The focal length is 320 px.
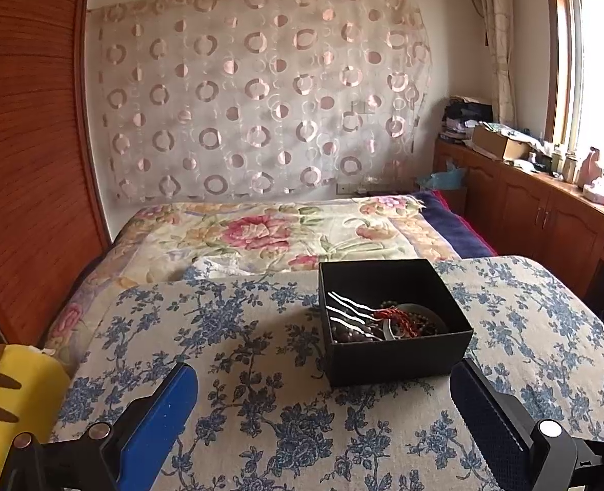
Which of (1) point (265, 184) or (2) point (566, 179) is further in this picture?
(1) point (265, 184)

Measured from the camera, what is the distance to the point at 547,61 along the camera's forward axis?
1.290m

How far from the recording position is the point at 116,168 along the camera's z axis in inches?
75.03

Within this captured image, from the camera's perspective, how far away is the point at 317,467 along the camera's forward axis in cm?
19.3

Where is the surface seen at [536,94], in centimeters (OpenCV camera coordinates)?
(149.6, -104.9, 147.0)

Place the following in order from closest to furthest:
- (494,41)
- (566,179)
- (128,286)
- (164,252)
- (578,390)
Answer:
1. (578,390)
2. (128,286)
3. (164,252)
4. (566,179)
5. (494,41)

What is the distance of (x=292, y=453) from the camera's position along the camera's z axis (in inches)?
8.05

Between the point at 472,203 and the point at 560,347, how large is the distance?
1756mm

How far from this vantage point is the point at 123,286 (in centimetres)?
79.5

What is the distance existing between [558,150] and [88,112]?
3.003 metres

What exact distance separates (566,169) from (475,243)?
35.58 inches

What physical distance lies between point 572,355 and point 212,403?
40.4 centimetres

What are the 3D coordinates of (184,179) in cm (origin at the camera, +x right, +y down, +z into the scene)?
(-81.1, -46.1, 204.2)

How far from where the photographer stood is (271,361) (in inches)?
11.54

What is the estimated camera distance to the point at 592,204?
3.032 ft

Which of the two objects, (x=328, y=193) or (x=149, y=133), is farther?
(x=328, y=193)

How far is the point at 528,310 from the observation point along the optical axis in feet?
1.106

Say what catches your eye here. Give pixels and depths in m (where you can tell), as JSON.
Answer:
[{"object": "floral quilt", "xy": [284, 234], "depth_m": 1.208}, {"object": "blue-flowered bedspread", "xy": [274, 439], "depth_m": 0.216}, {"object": "black box", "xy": [395, 321], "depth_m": 0.299}, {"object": "wooden wardrobe", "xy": [2, 157]}]
